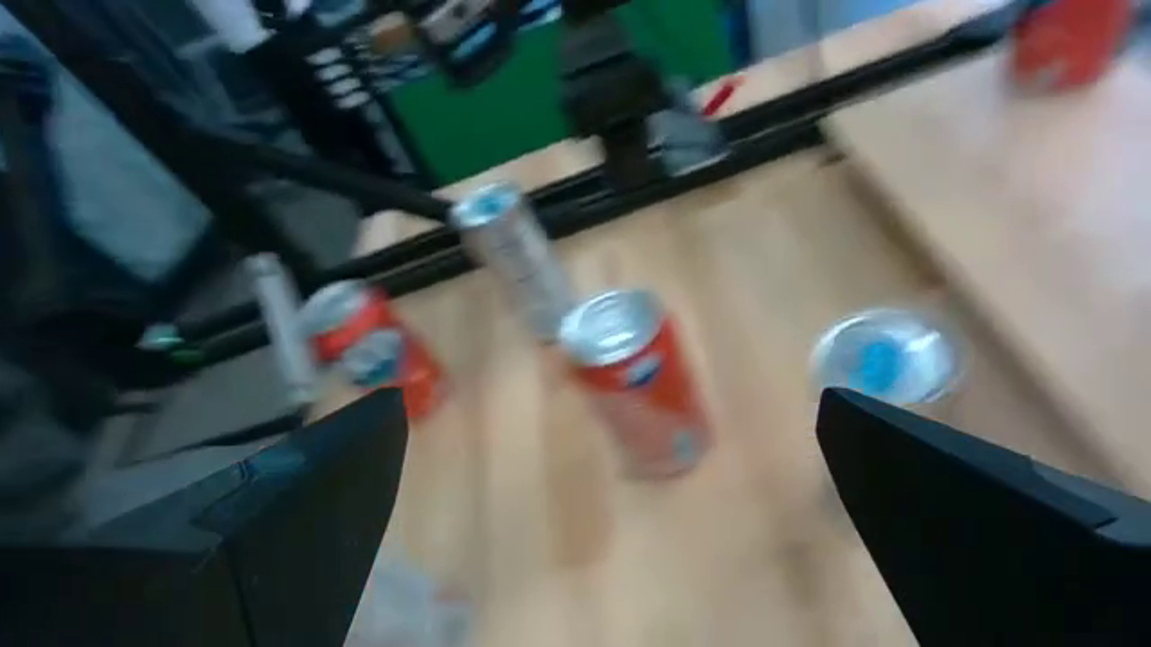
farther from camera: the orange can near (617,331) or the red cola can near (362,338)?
The red cola can is deeper.

